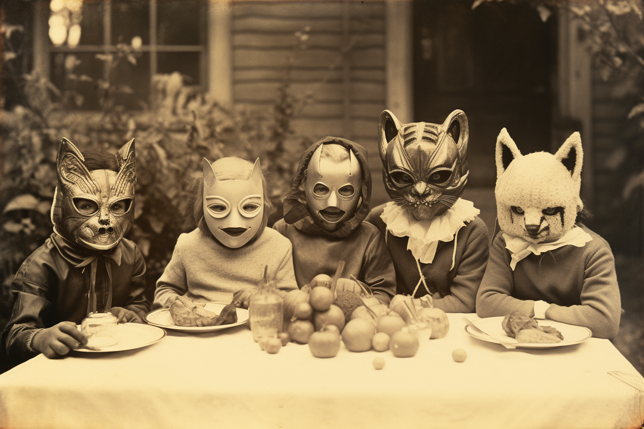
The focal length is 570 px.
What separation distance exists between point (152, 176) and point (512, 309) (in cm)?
256

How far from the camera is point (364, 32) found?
13.6ft

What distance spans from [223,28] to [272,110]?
71cm

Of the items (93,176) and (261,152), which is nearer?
(93,176)

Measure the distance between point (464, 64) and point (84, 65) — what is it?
277 centimetres

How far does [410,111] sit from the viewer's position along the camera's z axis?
4.29 meters

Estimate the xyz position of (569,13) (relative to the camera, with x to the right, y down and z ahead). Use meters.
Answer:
(1.72, -1.40, 3.96)

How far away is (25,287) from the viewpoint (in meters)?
2.22

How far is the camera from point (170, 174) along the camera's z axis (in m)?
3.87

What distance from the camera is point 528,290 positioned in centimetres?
236

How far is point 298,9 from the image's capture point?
4.11 meters

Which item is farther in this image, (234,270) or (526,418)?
(234,270)

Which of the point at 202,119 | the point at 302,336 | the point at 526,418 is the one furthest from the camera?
the point at 202,119

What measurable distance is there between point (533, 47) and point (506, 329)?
2.74 m

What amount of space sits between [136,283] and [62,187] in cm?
57

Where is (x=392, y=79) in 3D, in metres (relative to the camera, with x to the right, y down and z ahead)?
(0.52, -1.00, 4.22)

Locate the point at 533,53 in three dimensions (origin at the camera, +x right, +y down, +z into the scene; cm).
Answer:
(153, -117, 412)

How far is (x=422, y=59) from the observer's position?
4.29 metres

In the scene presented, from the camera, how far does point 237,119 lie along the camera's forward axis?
406 centimetres

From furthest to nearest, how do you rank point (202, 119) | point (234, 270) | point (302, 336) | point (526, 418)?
point (202, 119), point (234, 270), point (302, 336), point (526, 418)

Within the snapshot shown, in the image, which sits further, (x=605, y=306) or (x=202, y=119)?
(x=202, y=119)

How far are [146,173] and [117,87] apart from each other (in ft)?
2.34

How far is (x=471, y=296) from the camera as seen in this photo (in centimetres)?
250
